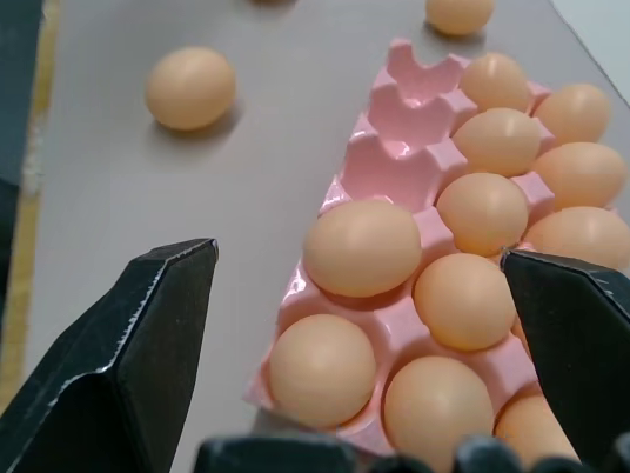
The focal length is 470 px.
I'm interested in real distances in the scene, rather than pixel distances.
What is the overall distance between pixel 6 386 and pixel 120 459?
6.00 inches

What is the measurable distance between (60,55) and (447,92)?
0.230 m

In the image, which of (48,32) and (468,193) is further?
(48,32)

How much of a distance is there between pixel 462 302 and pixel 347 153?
0.303 ft

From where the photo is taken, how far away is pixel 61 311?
19.8 cm

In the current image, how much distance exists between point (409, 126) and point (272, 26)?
12.7cm

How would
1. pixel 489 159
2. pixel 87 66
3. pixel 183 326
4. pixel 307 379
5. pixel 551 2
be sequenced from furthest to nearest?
pixel 551 2, pixel 87 66, pixel 489 159, pixel 307 379, pixel 183 326

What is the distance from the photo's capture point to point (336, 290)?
17.6 cm

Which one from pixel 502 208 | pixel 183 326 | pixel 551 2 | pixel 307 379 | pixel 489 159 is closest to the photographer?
pixel 183 326

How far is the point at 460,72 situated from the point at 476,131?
0.062 m

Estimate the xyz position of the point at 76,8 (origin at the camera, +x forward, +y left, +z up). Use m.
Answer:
(0.299, 0.153, 0.146)

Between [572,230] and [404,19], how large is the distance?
0.216 meters

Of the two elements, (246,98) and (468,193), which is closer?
(468,193)

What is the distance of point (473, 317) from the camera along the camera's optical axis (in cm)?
17.0

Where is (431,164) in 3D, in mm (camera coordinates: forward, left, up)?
(222, -57, 35)

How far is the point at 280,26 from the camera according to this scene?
31.5 centimetres

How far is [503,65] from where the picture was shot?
0.834 feet

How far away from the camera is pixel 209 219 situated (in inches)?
9.01

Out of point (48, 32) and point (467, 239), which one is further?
point (48, 32)

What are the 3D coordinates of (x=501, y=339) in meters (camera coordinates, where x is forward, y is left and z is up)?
(0.174, -0.071, -0.039)

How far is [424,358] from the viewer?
6.68 inches

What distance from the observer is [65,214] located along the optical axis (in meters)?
0.222

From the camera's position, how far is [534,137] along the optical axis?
0.223 m
